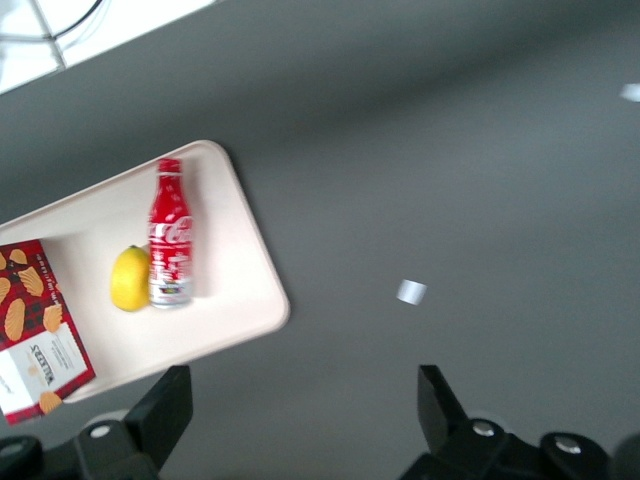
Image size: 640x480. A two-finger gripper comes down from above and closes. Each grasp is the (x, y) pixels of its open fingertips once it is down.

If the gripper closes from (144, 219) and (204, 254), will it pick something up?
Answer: Yes

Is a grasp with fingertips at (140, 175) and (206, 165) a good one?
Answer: No

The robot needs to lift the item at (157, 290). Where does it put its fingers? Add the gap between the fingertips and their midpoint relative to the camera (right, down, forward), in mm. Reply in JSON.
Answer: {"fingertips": [[144, 249], [207, 226]], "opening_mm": 90, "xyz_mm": [-191, -3, 493]}

